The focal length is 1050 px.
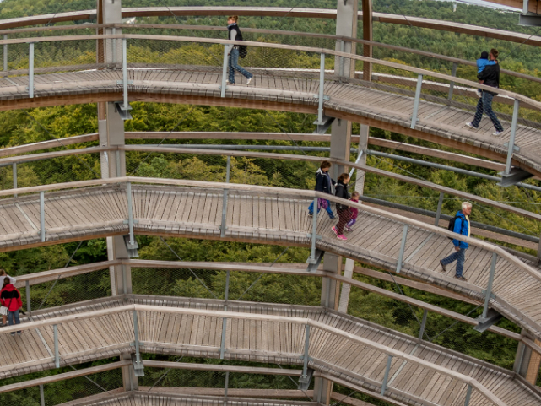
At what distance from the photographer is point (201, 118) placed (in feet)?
142

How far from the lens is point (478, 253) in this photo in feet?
76.1

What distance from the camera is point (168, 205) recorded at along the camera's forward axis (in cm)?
2396

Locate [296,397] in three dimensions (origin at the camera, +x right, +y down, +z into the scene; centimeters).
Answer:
(66, 495, 2666)

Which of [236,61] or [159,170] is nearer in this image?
[236,61]

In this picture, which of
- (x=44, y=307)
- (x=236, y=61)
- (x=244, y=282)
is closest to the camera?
(x=236, y=61)

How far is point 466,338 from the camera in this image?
4188 cm

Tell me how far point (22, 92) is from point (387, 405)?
16.4m

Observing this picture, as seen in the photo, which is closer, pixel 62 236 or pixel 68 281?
pixel 62 236

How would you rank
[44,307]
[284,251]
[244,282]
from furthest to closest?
[244,282] > [284,251] > [44,307]

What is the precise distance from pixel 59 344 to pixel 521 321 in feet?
32.2

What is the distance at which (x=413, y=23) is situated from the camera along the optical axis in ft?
88.2

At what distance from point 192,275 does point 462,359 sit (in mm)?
19948

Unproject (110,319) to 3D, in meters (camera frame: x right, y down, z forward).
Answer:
(-3.69, 2.69, 24.11)

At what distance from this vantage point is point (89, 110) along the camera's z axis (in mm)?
45056

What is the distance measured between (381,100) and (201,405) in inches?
345

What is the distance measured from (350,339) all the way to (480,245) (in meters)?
4.11

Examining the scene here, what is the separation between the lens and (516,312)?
2106cm

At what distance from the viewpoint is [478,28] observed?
1063 inches

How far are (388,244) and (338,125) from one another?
3.06 metres

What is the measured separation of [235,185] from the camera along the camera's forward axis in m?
22.6

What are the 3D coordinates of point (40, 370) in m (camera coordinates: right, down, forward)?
(-5.04, 3.65, 22.71)

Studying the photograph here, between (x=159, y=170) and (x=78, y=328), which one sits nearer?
(x=78, y=328)
